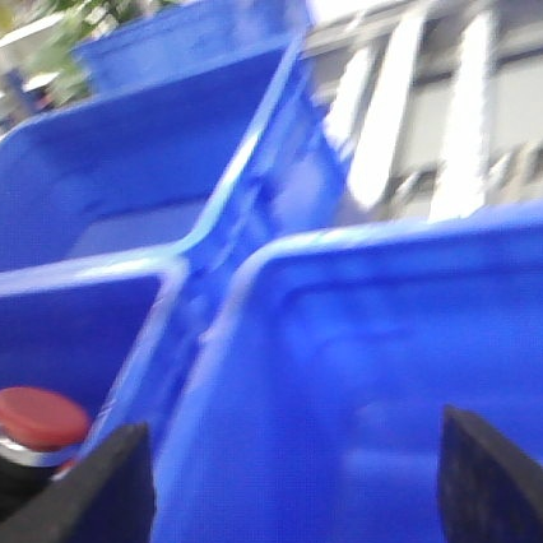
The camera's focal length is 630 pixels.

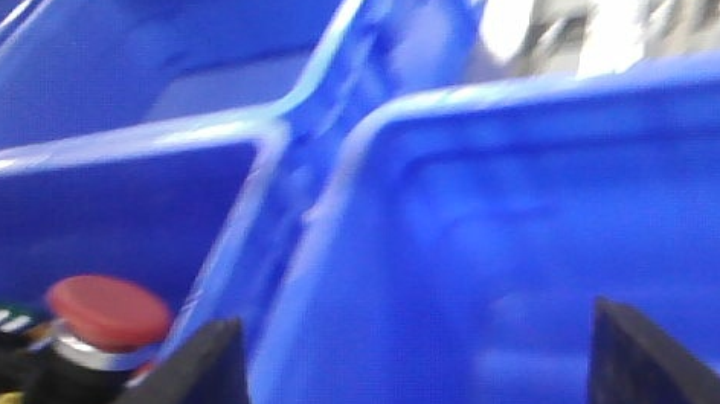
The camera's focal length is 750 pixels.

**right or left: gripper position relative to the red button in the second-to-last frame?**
Right

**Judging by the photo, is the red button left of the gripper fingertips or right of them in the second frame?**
Left

